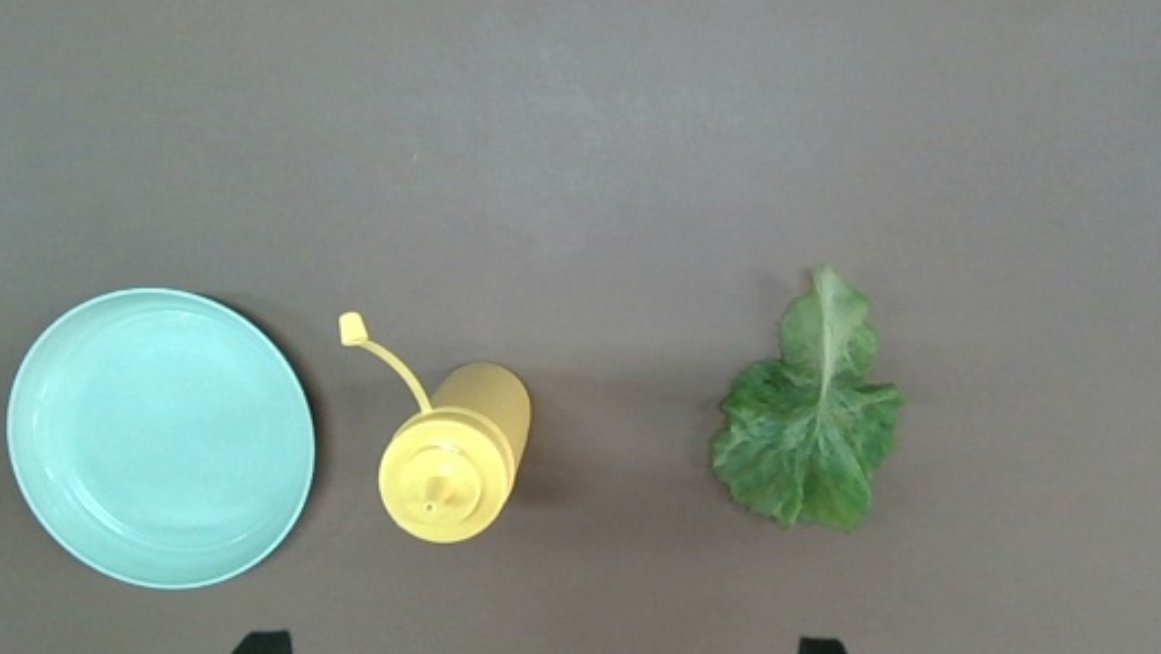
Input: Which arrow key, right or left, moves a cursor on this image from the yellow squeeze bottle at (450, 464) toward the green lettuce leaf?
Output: right
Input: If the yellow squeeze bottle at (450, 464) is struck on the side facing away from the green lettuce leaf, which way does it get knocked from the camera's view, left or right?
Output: right
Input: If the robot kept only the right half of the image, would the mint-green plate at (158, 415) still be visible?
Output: no
